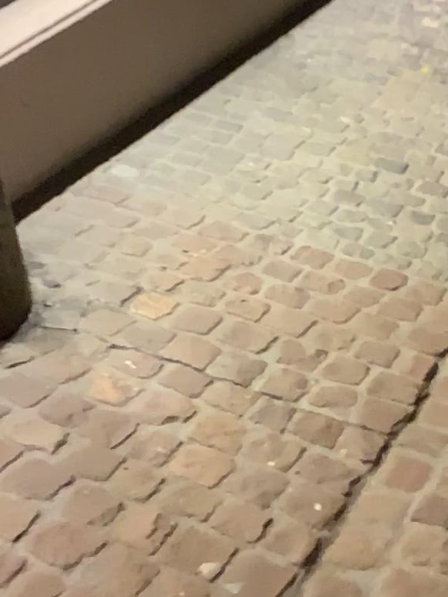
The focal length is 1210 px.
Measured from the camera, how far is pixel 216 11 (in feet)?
13.2

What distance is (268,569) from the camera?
6.30 ft

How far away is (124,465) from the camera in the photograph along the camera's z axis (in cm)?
212

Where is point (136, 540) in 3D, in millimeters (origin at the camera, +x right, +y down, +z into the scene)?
(-137, 383, 1957)

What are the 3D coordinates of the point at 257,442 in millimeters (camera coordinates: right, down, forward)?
(61, 261, 2211)

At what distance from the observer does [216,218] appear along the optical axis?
302cm

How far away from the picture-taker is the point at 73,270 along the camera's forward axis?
8.92 ft

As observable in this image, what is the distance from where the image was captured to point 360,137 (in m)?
3.57

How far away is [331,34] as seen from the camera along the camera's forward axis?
4466 mm

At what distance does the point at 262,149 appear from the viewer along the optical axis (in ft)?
11.3

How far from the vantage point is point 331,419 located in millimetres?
2294
